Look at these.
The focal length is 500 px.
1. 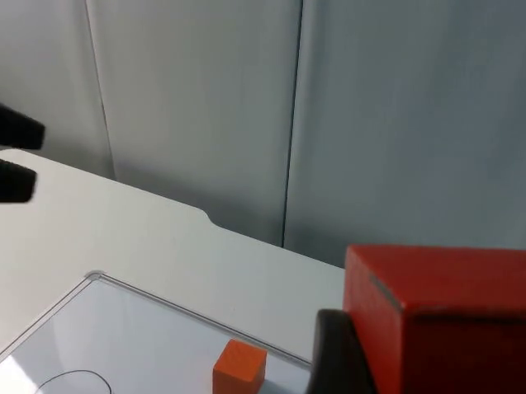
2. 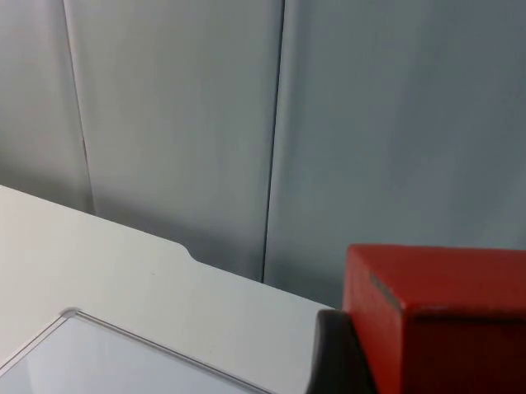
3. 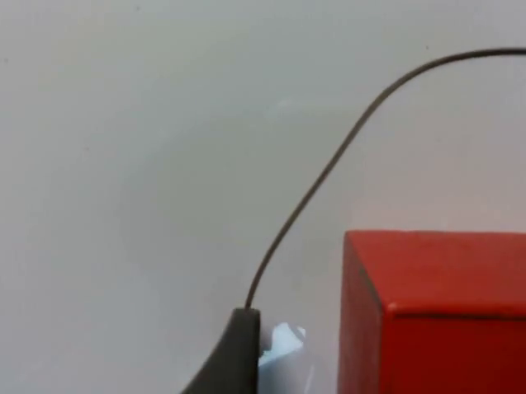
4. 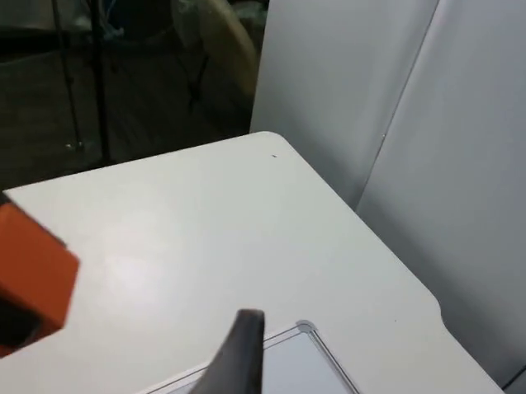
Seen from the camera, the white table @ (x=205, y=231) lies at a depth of 82.2 cm.
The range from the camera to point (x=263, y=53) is 116.9 cm.
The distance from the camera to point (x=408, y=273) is 83.9 cm.
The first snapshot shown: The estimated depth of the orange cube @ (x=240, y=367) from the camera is 57.8 cm.
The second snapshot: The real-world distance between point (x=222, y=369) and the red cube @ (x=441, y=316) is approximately 65.8 cm.
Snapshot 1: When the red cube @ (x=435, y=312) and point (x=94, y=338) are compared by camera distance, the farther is point (x=94, y=338).
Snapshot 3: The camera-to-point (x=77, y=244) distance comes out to 12.9 cm.
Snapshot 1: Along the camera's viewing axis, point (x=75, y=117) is 104.1 cm out.
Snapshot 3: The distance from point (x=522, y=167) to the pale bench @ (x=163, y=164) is 8.6 cm.
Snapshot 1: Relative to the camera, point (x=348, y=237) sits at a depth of 85.9 cm.
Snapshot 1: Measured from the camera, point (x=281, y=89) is 77.7 cm away.
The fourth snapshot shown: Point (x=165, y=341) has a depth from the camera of 66.4 cm.
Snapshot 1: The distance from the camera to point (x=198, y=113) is 88.1 cm.
